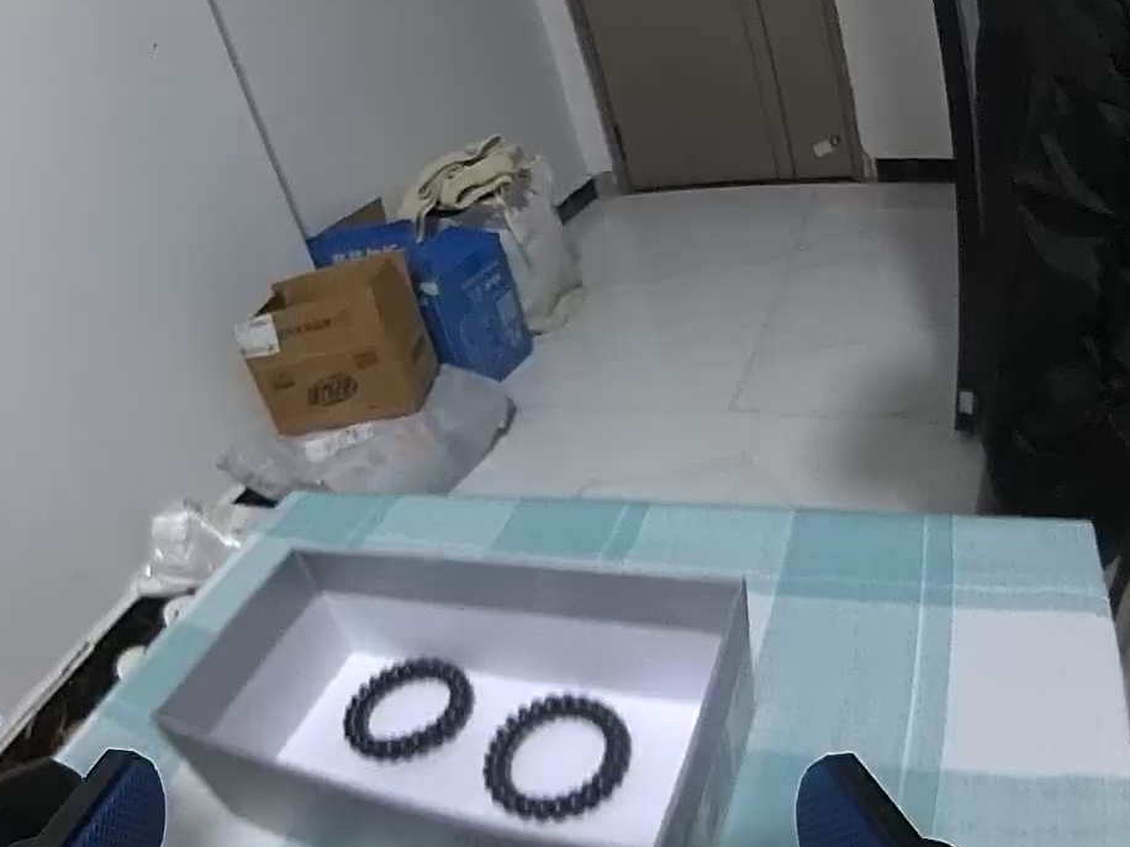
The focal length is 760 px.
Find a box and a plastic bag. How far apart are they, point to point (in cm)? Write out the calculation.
Box: pixel (337, 350), depth ~ 113.3 cm
Plastic bag: pixel (426, 451), depth ~ 115.6 cm
Difference across the image ~ 20.9 cm
Depth difference = 115.6 - 113.3 = 2.3 cm
Straight-line distance = sqrt(difference across the image**2 + depth difference**2) = sqrt(20.9**2 + 2.3**2) = 21.0 cm
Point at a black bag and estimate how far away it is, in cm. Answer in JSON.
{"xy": [1083, 407], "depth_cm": 32.4}
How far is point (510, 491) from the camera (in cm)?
117.1
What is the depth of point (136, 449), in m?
1.086
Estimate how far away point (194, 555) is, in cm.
109.0
